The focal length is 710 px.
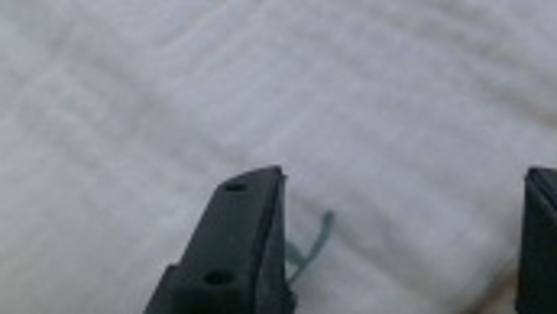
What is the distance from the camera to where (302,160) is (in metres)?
0.125

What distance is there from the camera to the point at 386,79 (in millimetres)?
130

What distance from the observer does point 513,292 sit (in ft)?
0.360

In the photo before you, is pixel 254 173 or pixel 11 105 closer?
pixel 254 173

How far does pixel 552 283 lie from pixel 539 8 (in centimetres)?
7.0

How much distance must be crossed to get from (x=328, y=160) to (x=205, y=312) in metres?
0.059

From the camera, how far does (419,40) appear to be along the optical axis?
133 mm

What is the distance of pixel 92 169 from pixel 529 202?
0.078 m

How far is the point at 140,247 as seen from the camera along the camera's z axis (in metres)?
0.122

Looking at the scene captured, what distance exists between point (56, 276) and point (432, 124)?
0.070 metres

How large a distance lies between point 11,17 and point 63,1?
0.035 feet

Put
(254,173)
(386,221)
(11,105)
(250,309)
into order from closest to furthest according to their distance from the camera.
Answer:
(250,309)
(254,173)
(386,221)
(11,105)

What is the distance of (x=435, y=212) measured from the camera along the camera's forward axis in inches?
4.61

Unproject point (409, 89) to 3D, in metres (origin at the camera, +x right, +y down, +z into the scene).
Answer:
(0.024, -0.012, 0.128)

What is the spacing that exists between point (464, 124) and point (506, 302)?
33mm

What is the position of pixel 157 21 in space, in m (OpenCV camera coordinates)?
(-0.024, -0.027, 0.143)

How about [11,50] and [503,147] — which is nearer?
[503,147]

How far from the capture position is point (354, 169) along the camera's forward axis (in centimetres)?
12.3

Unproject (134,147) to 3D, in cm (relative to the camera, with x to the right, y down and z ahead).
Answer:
(-2.6, -0.2, 13.1)

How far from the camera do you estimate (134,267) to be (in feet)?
0.394

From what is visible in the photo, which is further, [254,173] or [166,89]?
[166,89]

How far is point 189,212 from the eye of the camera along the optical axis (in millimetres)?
123

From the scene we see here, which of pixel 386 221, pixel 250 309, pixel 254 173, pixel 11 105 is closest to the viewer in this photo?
pixel 250 309
